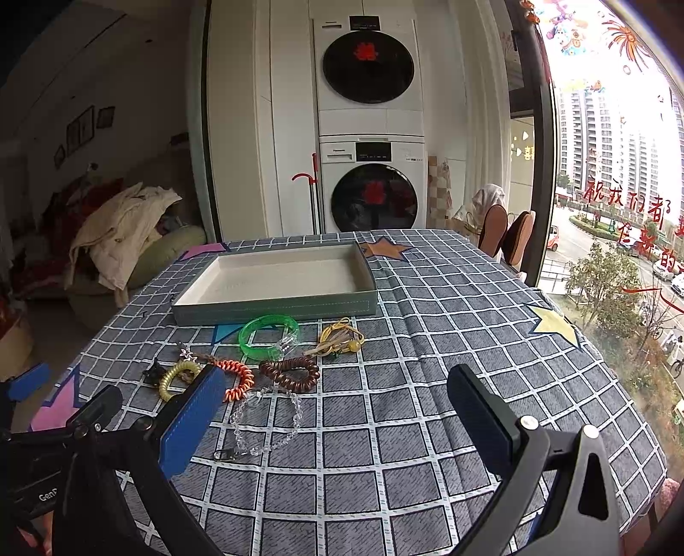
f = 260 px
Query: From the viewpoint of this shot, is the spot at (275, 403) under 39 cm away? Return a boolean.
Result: true
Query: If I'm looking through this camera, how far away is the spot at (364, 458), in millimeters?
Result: roughly 172 mm
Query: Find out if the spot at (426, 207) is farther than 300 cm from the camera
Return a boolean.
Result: false
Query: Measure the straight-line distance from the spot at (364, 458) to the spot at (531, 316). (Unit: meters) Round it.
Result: roughly 0.31 m
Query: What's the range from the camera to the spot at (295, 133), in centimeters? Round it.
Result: roughly 129 cm
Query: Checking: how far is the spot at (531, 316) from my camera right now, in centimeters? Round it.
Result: roughly 31 cm
